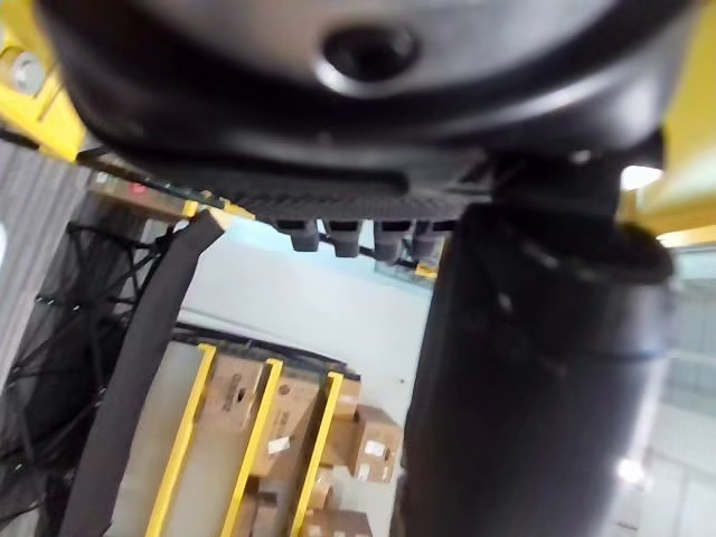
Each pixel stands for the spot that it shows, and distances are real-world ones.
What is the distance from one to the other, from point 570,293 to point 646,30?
0.031 m

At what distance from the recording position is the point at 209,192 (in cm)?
6.3

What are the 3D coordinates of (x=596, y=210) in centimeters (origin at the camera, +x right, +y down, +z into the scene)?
(3.2, -1.1, 4.7)

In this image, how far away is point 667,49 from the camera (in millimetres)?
39

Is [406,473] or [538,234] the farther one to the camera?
[406,473]

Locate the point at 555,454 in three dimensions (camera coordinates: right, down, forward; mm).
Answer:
(26, 24, 48)

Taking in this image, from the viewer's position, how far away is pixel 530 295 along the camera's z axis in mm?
46

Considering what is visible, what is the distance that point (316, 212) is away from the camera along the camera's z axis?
7.4 centimetres

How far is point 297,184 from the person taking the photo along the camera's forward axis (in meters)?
0.055

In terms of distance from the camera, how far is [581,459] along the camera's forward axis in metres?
0.047

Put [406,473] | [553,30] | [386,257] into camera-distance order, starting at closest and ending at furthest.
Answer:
[553,30], [406,473], [386,257]

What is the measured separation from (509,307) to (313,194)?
0.038 m

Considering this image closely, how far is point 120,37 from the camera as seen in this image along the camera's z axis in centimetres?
3.9

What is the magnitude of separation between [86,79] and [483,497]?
0.082 metres

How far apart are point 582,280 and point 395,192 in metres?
0.031

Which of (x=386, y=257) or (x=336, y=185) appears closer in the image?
(x=336, y=185)

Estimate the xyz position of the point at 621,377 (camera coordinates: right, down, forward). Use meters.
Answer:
(0.034, 0.012, 0.045)

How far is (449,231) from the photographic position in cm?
10.8

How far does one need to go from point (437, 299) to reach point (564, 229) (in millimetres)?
23

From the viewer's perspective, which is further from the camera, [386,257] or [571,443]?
[386,257]

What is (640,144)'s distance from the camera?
4.7 centimetres

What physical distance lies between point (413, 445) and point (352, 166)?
0.175ft

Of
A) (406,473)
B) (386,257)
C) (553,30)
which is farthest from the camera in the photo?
(386,257)
